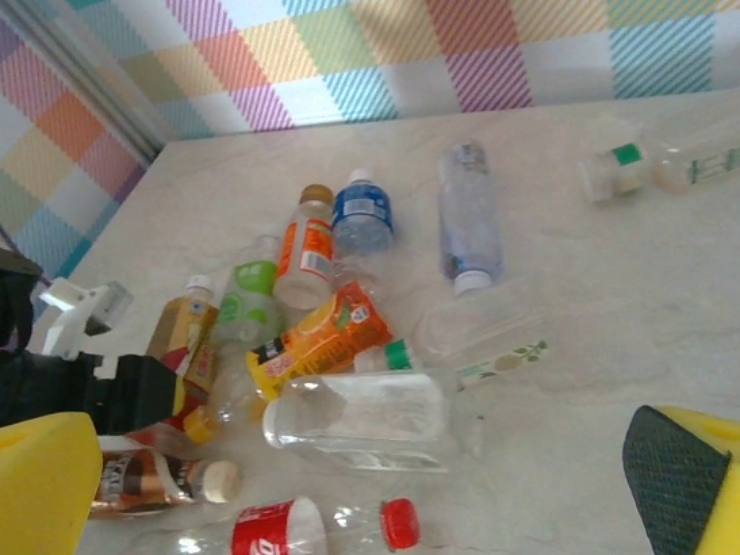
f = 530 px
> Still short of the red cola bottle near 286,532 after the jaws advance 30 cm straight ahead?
nope
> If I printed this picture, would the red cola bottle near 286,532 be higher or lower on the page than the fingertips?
lower
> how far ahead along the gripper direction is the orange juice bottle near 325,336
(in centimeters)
31
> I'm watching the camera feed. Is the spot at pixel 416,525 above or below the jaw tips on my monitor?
below
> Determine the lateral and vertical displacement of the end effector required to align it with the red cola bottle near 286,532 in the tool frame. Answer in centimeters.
left 5, down 27
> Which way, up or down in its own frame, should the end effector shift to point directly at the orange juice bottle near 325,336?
down
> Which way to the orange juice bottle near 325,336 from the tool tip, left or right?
left
